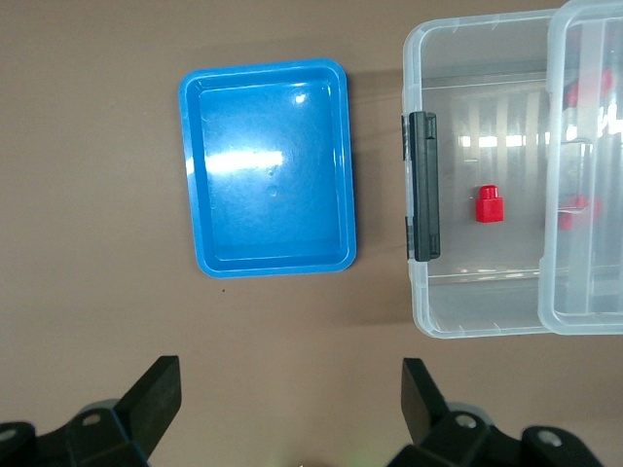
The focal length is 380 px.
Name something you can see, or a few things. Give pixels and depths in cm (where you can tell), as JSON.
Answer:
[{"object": "box", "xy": [477, 311]}, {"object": "block", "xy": [488, 204], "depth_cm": 58.4}]

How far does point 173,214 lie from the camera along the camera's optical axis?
2.099 ft

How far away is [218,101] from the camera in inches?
24.01

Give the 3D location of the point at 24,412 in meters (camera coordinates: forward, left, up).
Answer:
(0.702, 0.543, -0.327)

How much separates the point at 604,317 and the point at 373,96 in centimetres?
44.4

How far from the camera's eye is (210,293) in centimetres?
65.7

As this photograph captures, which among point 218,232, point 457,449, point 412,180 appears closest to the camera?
point 457,449

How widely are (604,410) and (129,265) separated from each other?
0.87 m

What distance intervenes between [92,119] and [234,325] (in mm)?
421

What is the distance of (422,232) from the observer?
1.509 ft

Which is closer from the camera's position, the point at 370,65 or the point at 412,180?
the point at 412,180

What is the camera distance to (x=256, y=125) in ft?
2.01

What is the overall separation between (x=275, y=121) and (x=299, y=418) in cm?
52.5

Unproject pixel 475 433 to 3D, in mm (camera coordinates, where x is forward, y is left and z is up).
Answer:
(99, -43, -52)

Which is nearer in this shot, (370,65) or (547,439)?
(547,439)

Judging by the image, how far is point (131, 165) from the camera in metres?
0.63

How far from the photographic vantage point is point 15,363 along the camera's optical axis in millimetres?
689

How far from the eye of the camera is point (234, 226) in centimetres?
63.9
